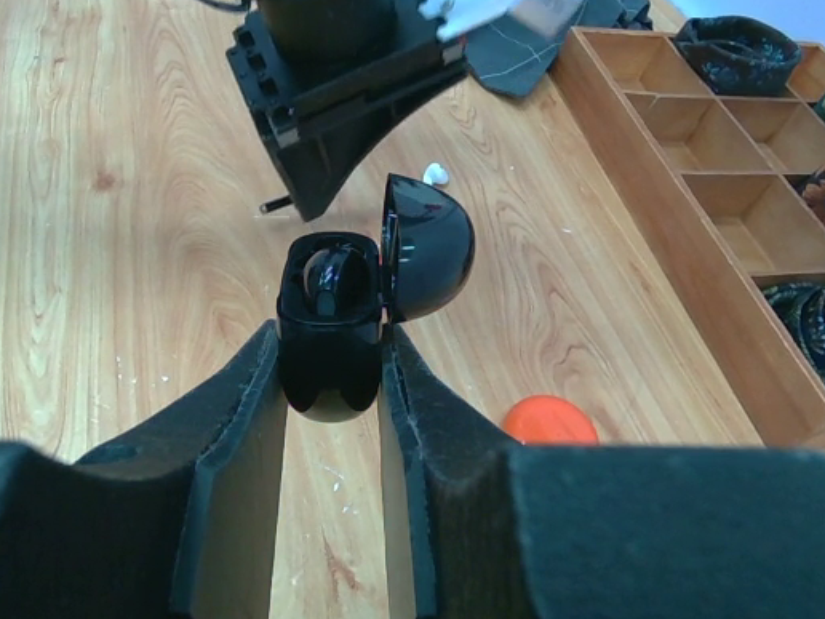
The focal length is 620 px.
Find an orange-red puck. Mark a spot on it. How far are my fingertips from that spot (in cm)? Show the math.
Where the fingertips would meet: pixel (334, 338), depth ≈ 14.9 cm
Orange-red puck: pixel (542, 419), depth ≈ 30.9 cm
Ahead = object depth - fingertip depth = 30.9 - 14.9 = 16.0 cm
Right of the fingertips ≈ 9.7 cm
Down from the fingertips ≈ 6.2 cm
Distance = √(ahead² + right² + down²) = √(16.0² + 9.7² + 6.2²) = 19.7 cm
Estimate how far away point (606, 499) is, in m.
0.03
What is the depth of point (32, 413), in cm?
28.7
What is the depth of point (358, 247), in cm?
12.4
